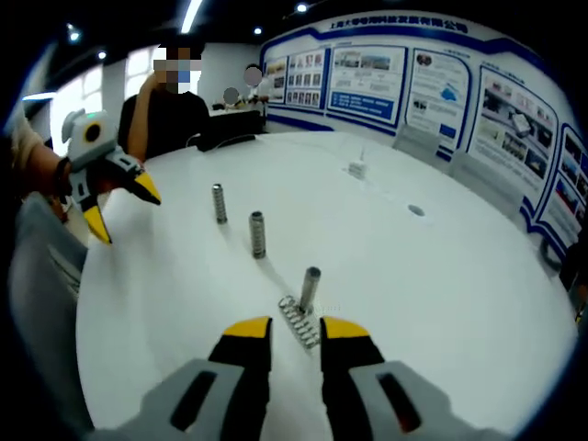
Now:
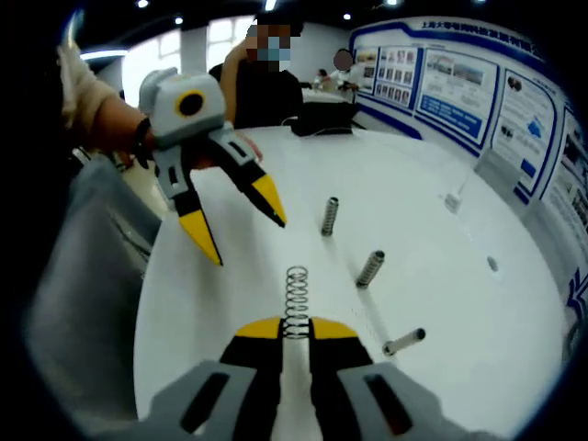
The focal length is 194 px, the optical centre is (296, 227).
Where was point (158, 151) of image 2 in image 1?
[71, 173]
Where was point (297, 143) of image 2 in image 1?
[202, 159]
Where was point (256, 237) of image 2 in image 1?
[162, 239]
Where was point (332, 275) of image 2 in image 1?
[228, 253]
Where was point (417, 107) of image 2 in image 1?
[328, 105]
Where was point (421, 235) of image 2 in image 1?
[322, 203]
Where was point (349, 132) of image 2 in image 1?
[252, 138]
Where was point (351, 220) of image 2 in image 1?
[246, 206]
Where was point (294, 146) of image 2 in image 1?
[199, 162]
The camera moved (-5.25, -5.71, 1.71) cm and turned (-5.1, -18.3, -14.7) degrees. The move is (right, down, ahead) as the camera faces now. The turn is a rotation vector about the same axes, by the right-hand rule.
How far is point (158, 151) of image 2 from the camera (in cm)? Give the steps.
Same point in image 1: (71, 173)
Lens distortion: too large to triangulate
Estimated depth ≈ 14.3 cm
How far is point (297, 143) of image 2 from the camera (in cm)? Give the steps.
Same point in image 1: (202, 159)
Lens distortion: too large to triangulate
Estimated depth ≈ 51.6 cm
